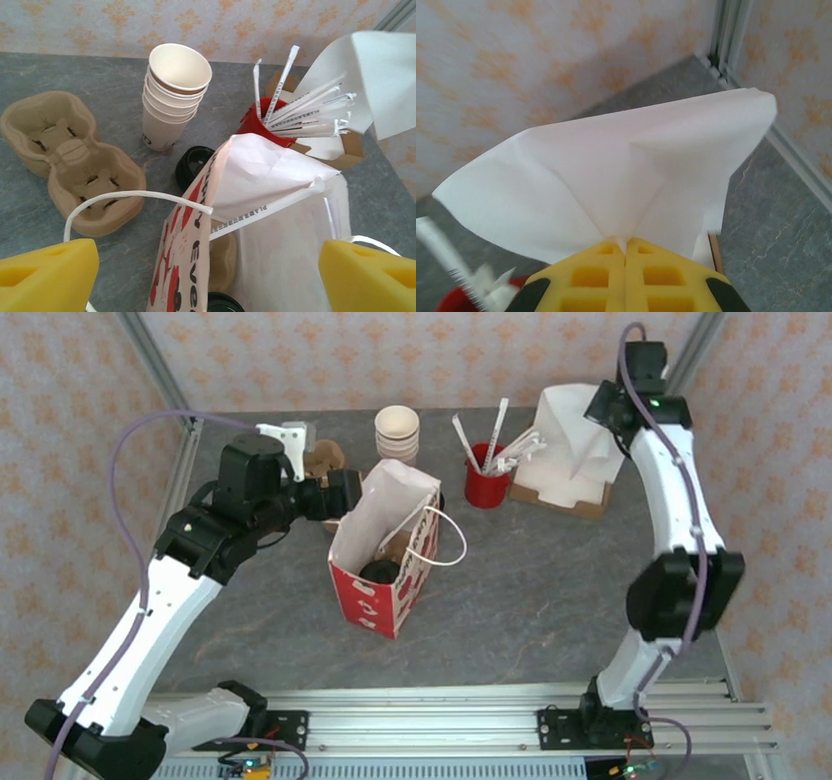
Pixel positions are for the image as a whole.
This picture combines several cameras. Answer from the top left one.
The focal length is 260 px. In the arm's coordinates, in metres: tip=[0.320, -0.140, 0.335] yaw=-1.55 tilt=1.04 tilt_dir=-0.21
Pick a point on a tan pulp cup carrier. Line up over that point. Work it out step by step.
Tan pulp cup carrier: at (72, 162)
Where the gripper would land: (128, 295)
Offset right in the image ≈ -0.100 m
Offset up in the image ≈ 0.145 m
Image right, in the arm's axes = (cos(yaw), sin(yaw)) = (cos(-1.55), sin(-1.55)) = (0.021, -1.000)
Image up, in the arm's axes = (-sin(yaw), cos(yaw)) = (1.000, 0.021)
Move = offset right × image right + offset up × image up = -0.100 × (0.021, -1.000) + 0.145 × (1.000, 0.021) = (0.143, 0.103) m
New position = tip + move = (0.320, -0.140) + (0.143, 0.103) = (0.463, -0.037) m
Length of the move = √(0.143² + 0.103²) = 0.176 m
Lined up before moving (within 0.02 m)? 0.176 ≥ 0.02, so no
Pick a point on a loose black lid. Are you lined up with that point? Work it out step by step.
Loose black lid: at (194, 165)
Where the gripper would land: (128, 295)
Offset right in the image ≈ 0.076 m
Offset up in the image ≈ 0.194 m
Image right, in the arm's axes = (cos(yaw), sin(yaw)) = (cos(-1.55), sin(-1.55)) = (0.021, -1.000)
Image up, in the arm's axes = (-sin(yaw), cos(yaw)) = (1.000, 0.021)
Move = offset right × image right + offset up × image up = 0.076 × (0.021, -1.000) + 0.194 × (1.000, 0.021) = (0.196, -0.072) m
New position = tip + move = (0.320, -0.140) + (0.196, -0.072) = (0.516, -0.212) m
Length of the move = √(0.196² + (-0.072)²) = 0.209 m
Lined up (within 0.02 m)? 0.209 ≥ 0.02, so no
